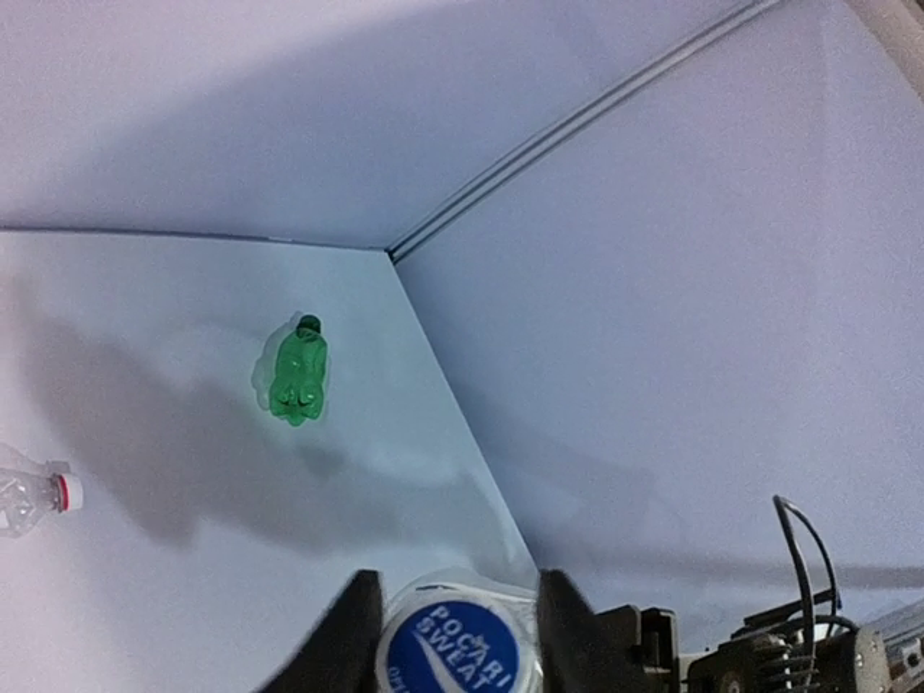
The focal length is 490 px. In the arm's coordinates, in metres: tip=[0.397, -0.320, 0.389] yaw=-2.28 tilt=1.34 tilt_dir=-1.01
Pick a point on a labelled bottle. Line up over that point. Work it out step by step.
Labelled bottle: at (62, 491)
Going straight down, the gripper lands at: (459, 593)
Gap right in the image ≈ -0.046 m
Gap up in the image ≈ 0.084 m
Image right, in the arm's axes = (cos(yaw), sin(yaw)) = (cos(-2.28), sin(-2.28)) = (-0.651, -0.759)
Image up, in the arm's axes = (-sin(yaw), cos(yaw)) = (0.759, -0.651)
Move = gap right × image right + gap up × image up = -0.046 × (-0.651, -0.759) + 0.084 × (0.759, -0.651) = (0.094, -0.020) m
Target = tip + move = (0.397, -0.320) + (0.094, -0.020) = (0.491, -0.340) m
Distance to move = √(0.094² + (-0.020)²) = 0.096 m
Lined up already (within 0.02 m)? 0.096 ≥ 0.02, so no
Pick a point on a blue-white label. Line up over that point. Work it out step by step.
Blue-white label: at (454, 646)
Going straight down, the gripper lands at: (459, 593)
Gap right in the image ≈ -0.008 m
Gap up in the image ≈ -0.012 m
Image right, in the arm's axes = (cos(yaw), sin(yaw)) = (cos(-2.28), sin(-2.28)) = (-0.651, -0.759)
Image up, in the arm's axes = (-sin(yaw), cos(yaw)) = (0.759, -0.651)
Move = gap right × image right + gap up × image up = -0.008 × (-0.651, -0.759) + (-0.012) × (0.759, -0.651) = (-0.004, 0.014) m
Target = tip + move = (0.397, -0.320) + (-0.004, 0.014) = (0.393, -0.306) m
Distance to move = √((-0.004)² + 0.014²) = 0.015 m
Lined up already (within 0.02 m)? 0.015 < 0.02, so yes
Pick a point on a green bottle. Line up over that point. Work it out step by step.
Green bottle: at (296, 390)
Going straight down, the gripper lands at: (459, 593)
Gap right in the image ≈ 0.129 m, ignoring height (the point only appears left of the landing spot because of the viewpoint)
Gap up in the image ≈ 0.283 m
Image right, in the arm's axes = (cos(yaw), sin(yaw)) = (cos(-2.28), sin(-2.28)) = (-0.651, -0.759)
Image up, in the arm's axes = (-sin(yaw), cos(yaw)) = (0.759, -0.651)
Move = gap right × image right + gap up × image up = 0.129 × (-0.651, -0.759) + 0.283 × (0.759, -0.651) = (0.131, -0.282) m
Target = tip + move = (0.397, -0.320) + (0.131, -0.282) = (0.528, -0.602) m
Distance to move = √(0.131² + (-0.282)²) = 0.311 m
Lined up already (within 0.02 m)? 0.311 ≥ 0.02, so no
